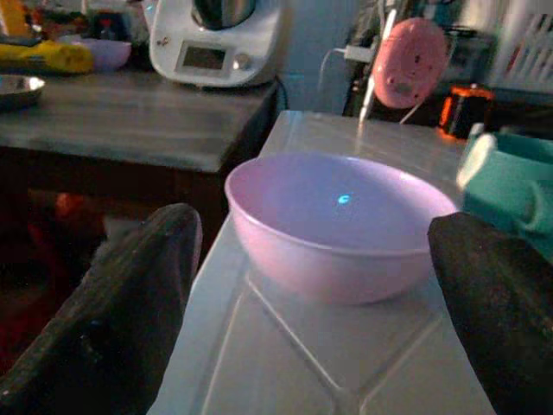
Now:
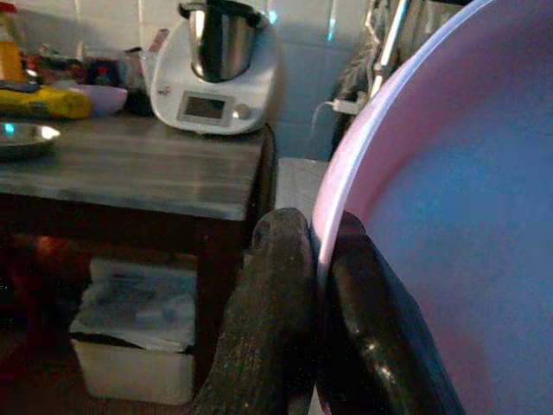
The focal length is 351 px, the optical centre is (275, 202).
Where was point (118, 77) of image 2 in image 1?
[123, 30]
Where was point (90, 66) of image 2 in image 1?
[94, 19]
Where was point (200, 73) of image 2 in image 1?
[200, 21]
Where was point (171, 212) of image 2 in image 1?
[146, 163]
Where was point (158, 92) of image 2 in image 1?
[156, 42]
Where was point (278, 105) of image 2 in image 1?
[289, 57]
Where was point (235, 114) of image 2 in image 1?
[236, 64]
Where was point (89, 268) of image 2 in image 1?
[103, 226]
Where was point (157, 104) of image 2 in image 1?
[155, 55]
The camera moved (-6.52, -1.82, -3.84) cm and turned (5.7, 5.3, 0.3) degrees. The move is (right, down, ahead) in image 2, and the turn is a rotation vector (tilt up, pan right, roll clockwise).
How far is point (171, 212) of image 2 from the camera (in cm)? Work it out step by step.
In image 1: (146, 163)
Lens distortion: small
Corrected for the turn = (146, 163) rotated by (-5.7, -5.3, -0.3) degrees = (109, 198)
Shift in x = 109 − 171 = -62 px
Pixels from centre = 109 − 275 = -166 px
Depth = (focal length × move right − pixels from centre × move ahead) / shift = (351 × (-6.52) − (-166) × (-3.84)) / (-62) = (-2288.52 − 637.44) / (-62) = -2925.96 / (-62) = 47.2 cm
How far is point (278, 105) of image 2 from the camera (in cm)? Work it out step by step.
In image 1: (289, 57)
Lens distortion: small
Corrected for the turn = (289, 57) rotated by (-5.7, -5.3, -0.3) degrees = (256, 96)
Shift in x = 256 − 278 = -22 px
Pixels from centre = 256 − 275 = -19 px
Depth = (focal length × move right − pixels from centre × move ahead) / shift = (351 × (-6.52) − (-19) × (-3.84)) / (-22) = (-2288.52 − 72.96) / (-22) = -2361.48 / (-22) = 107.3 cm
